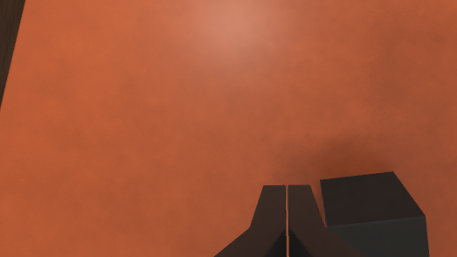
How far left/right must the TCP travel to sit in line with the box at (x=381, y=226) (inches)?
right by 1.8 inches
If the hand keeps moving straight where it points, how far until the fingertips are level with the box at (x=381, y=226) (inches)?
around 2.4 inches
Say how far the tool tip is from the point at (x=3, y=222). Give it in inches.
around 9.5 inches
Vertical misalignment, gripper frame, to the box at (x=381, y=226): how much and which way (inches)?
down by 1.4 inches
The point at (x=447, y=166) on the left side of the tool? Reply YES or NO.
NO
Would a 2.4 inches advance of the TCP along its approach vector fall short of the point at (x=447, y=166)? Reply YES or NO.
YES
